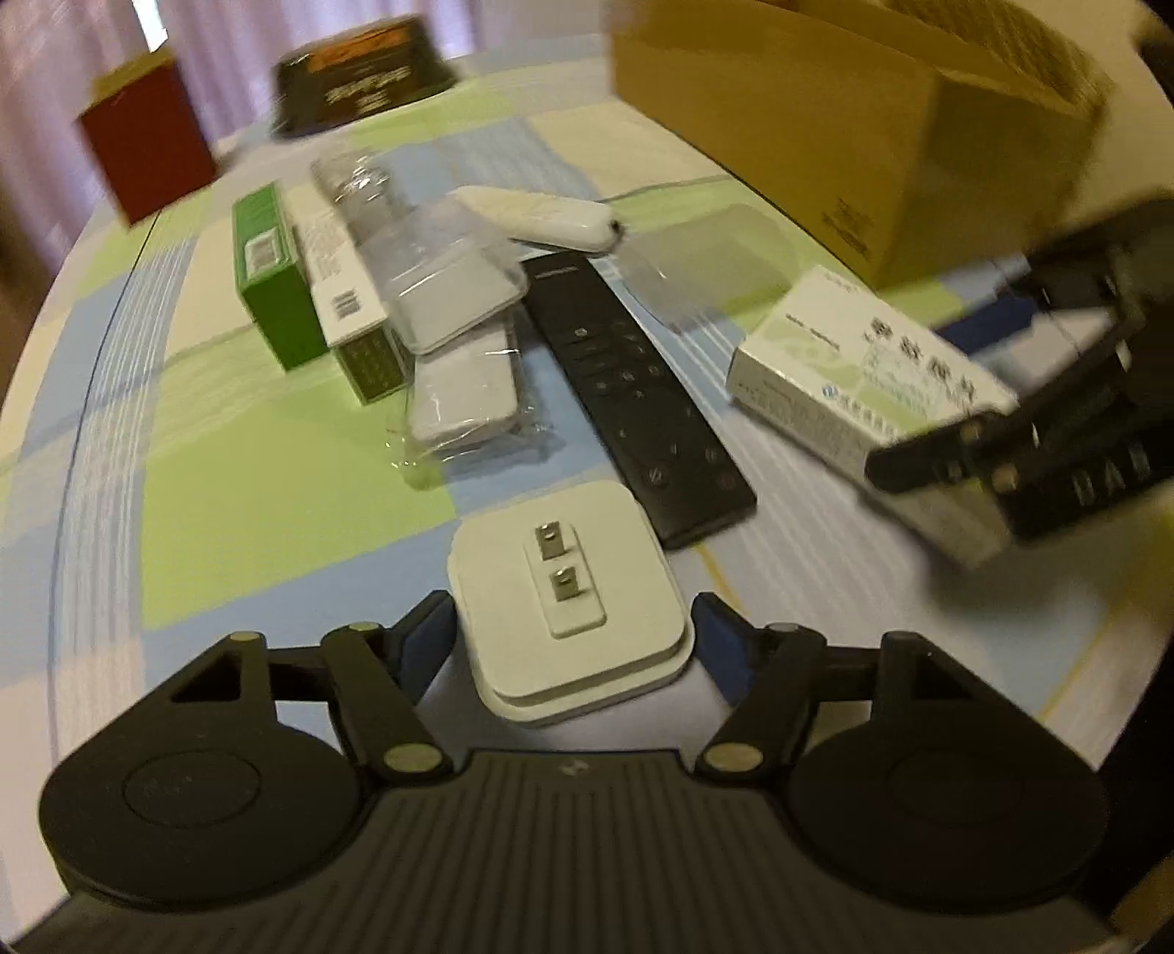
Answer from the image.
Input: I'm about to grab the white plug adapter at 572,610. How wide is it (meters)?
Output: 0.056
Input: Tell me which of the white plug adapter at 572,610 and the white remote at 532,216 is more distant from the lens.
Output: white remote
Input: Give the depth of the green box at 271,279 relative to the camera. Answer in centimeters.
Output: 20.1
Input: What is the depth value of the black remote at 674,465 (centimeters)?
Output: 18.2
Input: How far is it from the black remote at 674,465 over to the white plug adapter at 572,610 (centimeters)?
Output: 7.0
